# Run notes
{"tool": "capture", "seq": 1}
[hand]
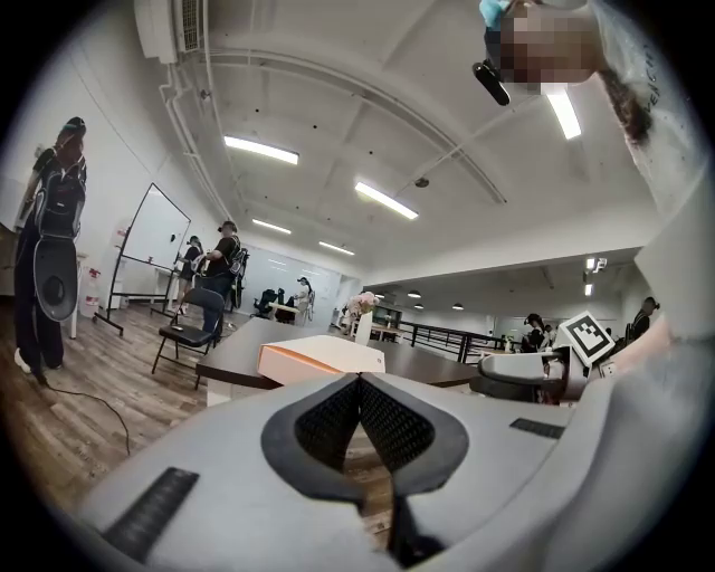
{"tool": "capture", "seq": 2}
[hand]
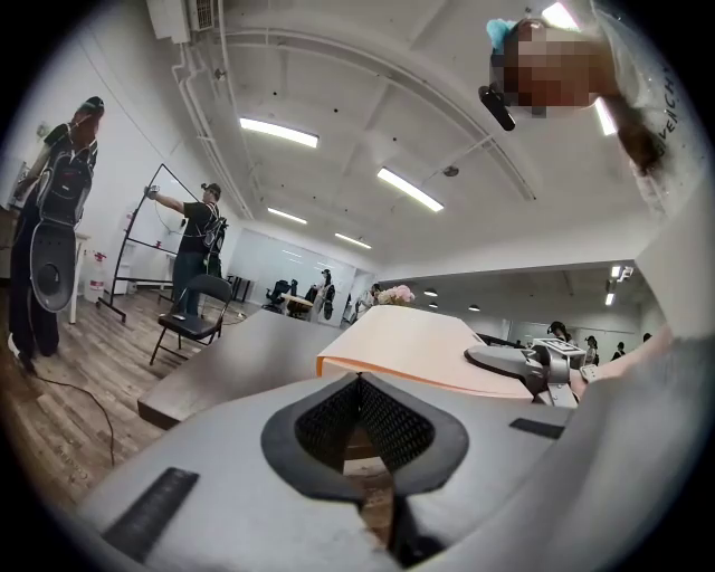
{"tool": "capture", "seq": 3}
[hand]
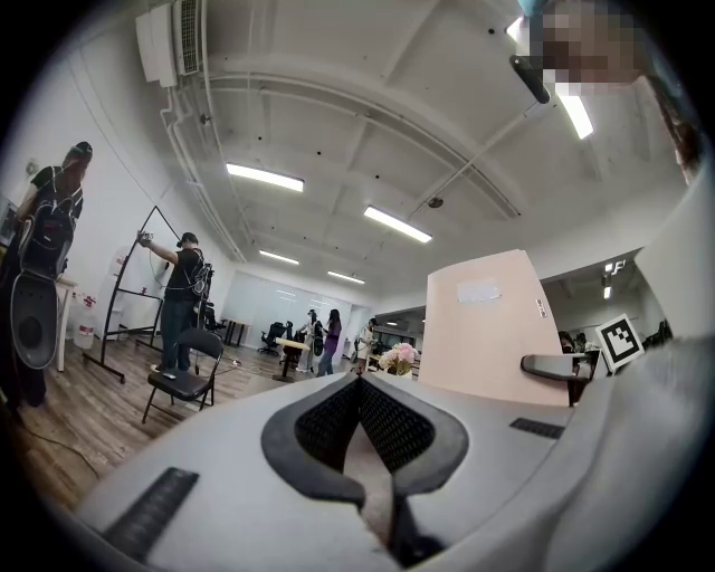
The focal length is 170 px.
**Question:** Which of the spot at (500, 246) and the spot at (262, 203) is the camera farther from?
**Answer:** the spot at (262, 203)

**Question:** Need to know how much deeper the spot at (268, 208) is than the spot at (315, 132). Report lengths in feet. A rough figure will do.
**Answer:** 6 ft

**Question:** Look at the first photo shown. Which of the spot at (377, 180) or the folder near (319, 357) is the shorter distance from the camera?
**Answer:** the folder near (319, 357)

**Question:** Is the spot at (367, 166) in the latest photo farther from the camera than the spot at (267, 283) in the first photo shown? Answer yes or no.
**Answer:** no

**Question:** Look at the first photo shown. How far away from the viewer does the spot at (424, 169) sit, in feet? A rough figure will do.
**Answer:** 9 ft

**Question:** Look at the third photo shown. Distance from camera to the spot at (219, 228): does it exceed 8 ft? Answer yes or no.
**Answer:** yes

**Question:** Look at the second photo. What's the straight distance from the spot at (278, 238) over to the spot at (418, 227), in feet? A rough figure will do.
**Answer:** 15 ft

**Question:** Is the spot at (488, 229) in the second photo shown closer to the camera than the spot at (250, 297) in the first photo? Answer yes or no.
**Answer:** yes

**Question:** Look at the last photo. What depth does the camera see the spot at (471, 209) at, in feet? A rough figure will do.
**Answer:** 9 ft

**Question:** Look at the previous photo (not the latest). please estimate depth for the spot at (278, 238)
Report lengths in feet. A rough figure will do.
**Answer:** 18 ft

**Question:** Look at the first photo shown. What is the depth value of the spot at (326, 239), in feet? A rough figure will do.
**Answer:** 20 ft

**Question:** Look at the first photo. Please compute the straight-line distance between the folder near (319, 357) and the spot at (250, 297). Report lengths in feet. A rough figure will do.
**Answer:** 19 ft

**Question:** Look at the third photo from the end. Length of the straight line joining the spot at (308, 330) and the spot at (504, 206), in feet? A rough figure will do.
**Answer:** 12 ft

